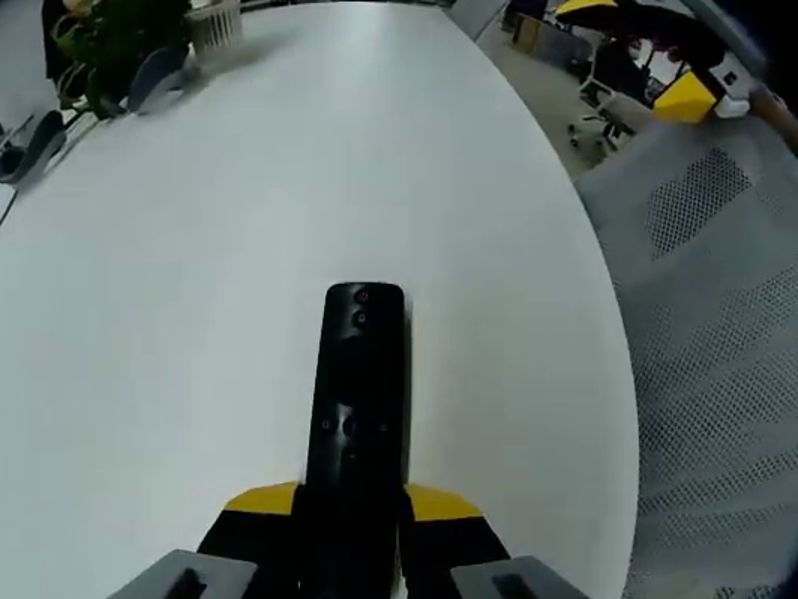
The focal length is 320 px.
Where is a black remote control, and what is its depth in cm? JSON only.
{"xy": [354, 466], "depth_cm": 11.1}
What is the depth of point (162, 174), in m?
0.214
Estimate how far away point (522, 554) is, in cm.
10.6
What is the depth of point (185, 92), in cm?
30.2
